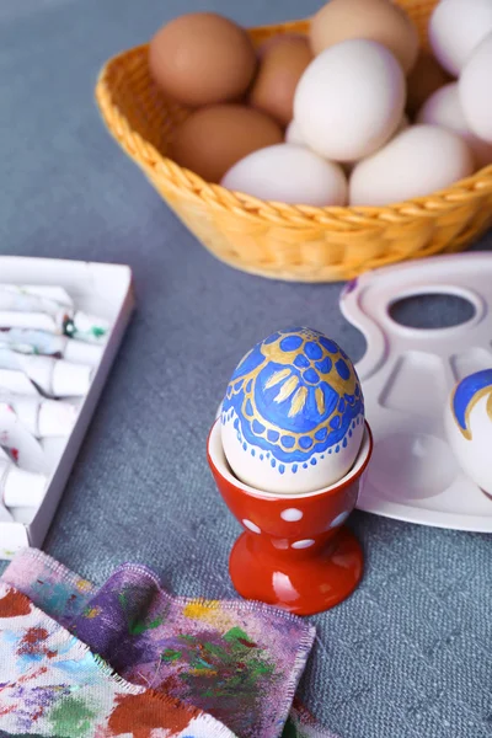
Tell me the distance from the viewpoint to the surface at 395,531. Give it in centimeters.
=> about 44.9 cm
Checking: how far is the painted easter egg seen at 293,413 from my camera right now? Give it in centimeters.
=> about 37.8 cm
If I drew a straight line from the brown egg seen at 222,138 to the painted easter egg seen at 293,413, how long would it be? Give it in centimeters.
=> about 22.8 cm
